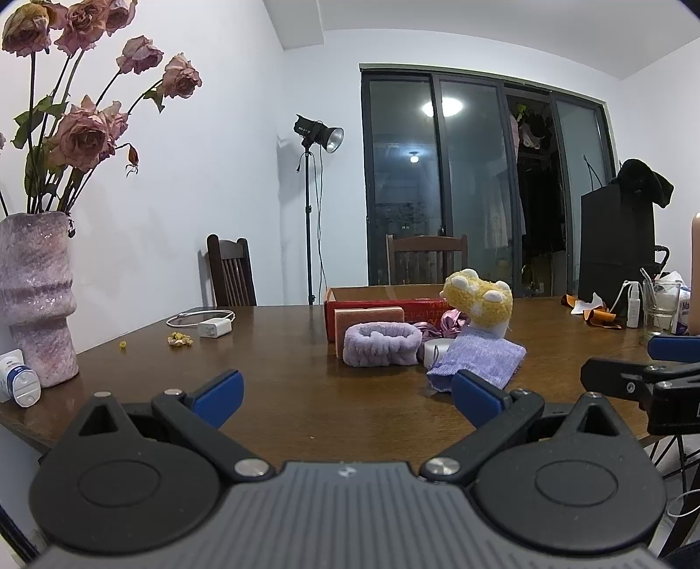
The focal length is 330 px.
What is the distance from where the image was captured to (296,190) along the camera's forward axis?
2145mm

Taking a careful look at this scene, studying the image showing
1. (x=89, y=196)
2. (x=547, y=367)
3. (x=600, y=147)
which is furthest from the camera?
(x=600, y=147)

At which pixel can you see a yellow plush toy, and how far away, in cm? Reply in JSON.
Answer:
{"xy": [479, 302], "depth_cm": 41.0}

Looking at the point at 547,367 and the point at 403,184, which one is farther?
the point at 403,184

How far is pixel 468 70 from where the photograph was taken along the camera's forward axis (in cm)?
198.6

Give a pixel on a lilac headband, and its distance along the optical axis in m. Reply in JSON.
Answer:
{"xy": [379, 344], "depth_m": 0.401}

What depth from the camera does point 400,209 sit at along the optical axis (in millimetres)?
2266

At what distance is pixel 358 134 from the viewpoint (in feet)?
6.87

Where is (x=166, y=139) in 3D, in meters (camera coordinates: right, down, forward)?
(-0.511, -0.438, 0.747)

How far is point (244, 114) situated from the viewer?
52.95 inches

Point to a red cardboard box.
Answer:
(372, 302)

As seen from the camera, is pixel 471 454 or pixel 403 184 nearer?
pixel 471 454

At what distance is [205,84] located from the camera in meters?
0.92

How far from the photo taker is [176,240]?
0.86 m

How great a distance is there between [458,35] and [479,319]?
2694 mm

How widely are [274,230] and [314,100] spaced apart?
1.01 meters

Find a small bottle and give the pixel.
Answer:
[22, 381]

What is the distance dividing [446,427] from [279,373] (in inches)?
9.15

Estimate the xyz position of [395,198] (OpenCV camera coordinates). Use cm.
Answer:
(33.3, -68.7, 225.4)

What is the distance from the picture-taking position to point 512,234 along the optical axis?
7.361 feet

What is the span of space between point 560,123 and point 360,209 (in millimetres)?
1931

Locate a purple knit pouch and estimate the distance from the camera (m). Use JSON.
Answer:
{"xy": [479, 361], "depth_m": 0.337}
